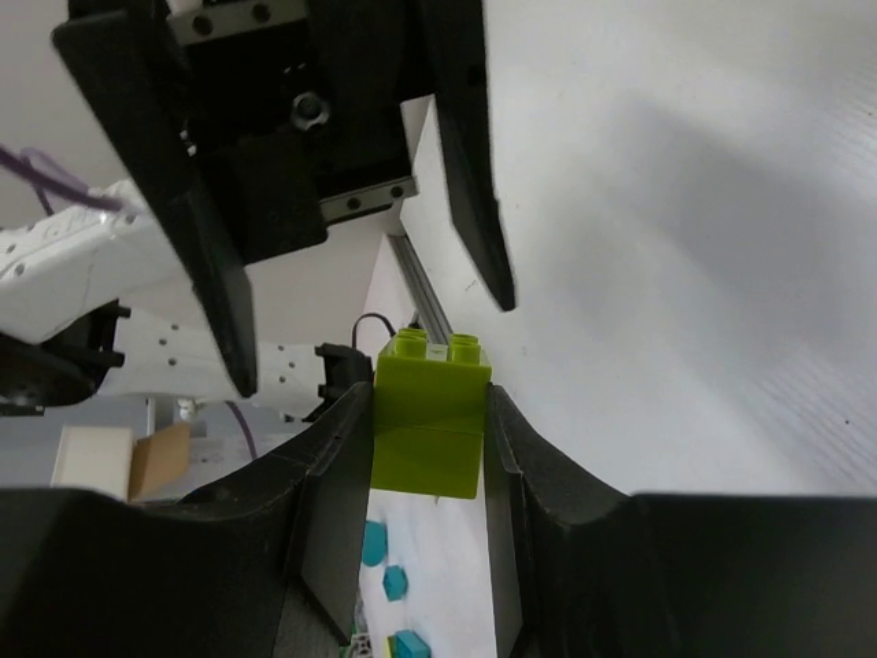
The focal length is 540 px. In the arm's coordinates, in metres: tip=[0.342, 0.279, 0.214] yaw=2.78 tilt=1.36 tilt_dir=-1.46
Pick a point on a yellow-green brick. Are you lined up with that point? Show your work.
Yellow-green brick: at (430, 387)
Where the gripper would land if lowered straight down: (848, 407)
Offset right in the picture ≈ 0.002 m
Offset up in the picture ≈ 0.002 m
Picture right, in the arm's axes = (cos(yaw), sin(yaw)) = (cos(2.78), sin(2.78)) = (-0.935, 0.354)
Picture up, in the arm's axes = (-sin(yaw), cos(yaw)) = (-0.354, -0.935)
Move = offset right · picture right + offset up · picture up = 0.002 · (-0.935, 0.354) + 0.002 · (-0.354, -0.935) = (-0.003, -0.001) m
New position = tip + move = (0.342, 0.279) + (-0.003, -0.001) = (0.339, 0.278) m
Length of the move = √((-0.003)² + (-0.001)²) = 0.003 m
Lined up (within 0.02 m)? 0.003 < 0.02, so yes
